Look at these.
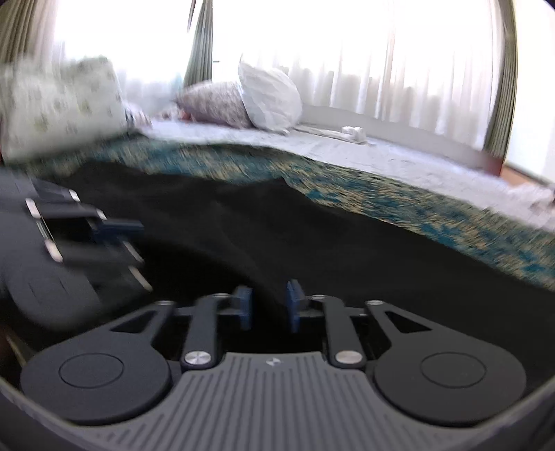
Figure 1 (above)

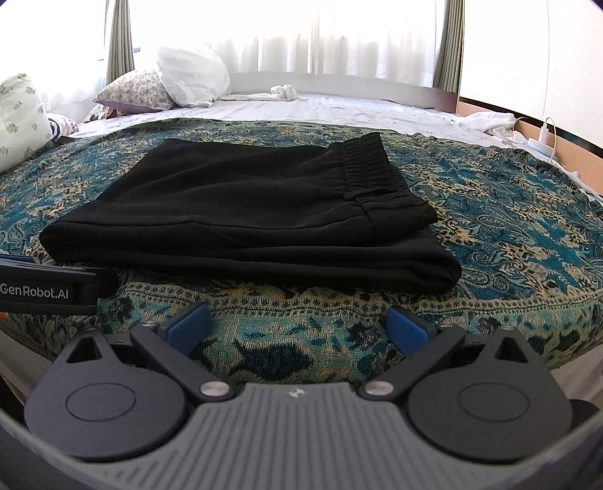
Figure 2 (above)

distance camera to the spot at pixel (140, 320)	0.13 m
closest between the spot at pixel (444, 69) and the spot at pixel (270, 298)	the spot at pixel (270, 298)
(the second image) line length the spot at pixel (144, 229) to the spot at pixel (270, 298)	0.10 m
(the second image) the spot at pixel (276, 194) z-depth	0.24 m
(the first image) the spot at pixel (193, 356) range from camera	0.06 m
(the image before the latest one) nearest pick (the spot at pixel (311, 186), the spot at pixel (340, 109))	the spot at pixel (311, 186)
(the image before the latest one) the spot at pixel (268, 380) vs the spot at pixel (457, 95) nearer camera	the spot at pixel (268, 380)
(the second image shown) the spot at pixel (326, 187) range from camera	0.25 m
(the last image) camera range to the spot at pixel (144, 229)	0.17 m
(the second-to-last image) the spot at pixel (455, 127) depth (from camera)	1.34 m
